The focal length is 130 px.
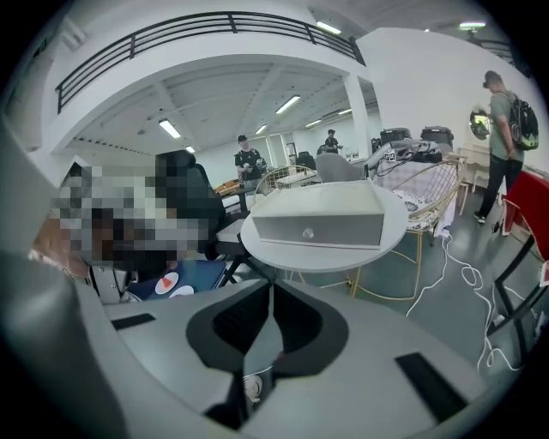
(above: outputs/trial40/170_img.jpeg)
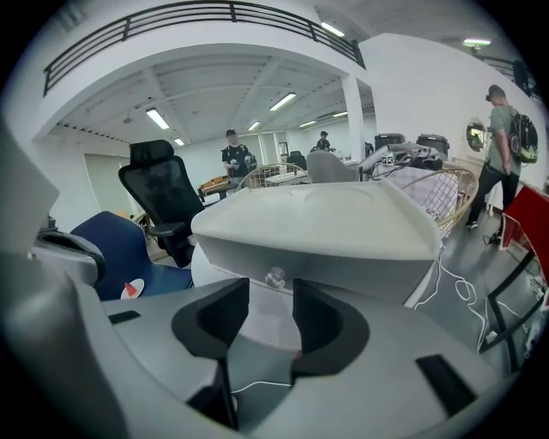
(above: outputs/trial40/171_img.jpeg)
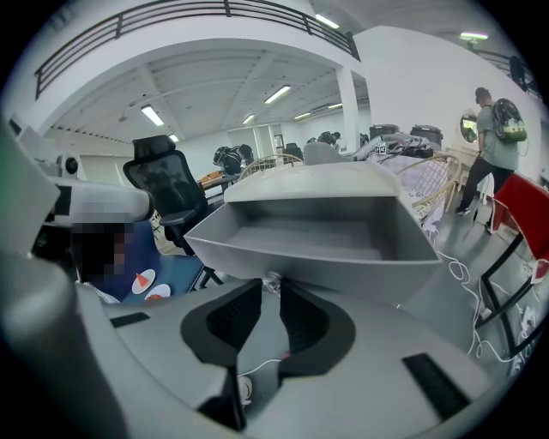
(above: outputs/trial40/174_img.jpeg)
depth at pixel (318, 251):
6.1 in
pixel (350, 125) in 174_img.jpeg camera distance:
86.0 in
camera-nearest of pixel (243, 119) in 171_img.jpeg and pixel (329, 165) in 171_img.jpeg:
Pixel (329, 165) in 171_img.jpeg
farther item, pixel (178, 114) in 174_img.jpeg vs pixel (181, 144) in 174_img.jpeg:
Pixel (181, 144) in 174_img.jpeg
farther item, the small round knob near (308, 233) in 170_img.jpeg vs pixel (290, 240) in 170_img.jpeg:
Pixel (290, 240) in 170_img.jpeg
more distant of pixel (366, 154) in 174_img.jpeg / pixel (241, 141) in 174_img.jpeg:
Pixel (241, 141) in 174_img.jpeg
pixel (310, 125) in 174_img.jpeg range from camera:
224.6 in
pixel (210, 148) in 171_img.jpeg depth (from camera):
193.0 in
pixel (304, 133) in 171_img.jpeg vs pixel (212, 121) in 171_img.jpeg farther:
Pixel (304, 133) in 171_img.jpeg
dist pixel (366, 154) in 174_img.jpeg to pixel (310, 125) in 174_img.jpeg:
250.6 in
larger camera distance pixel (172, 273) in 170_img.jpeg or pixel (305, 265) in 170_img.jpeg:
Pixel (172, 273) in 170_img.jpeg
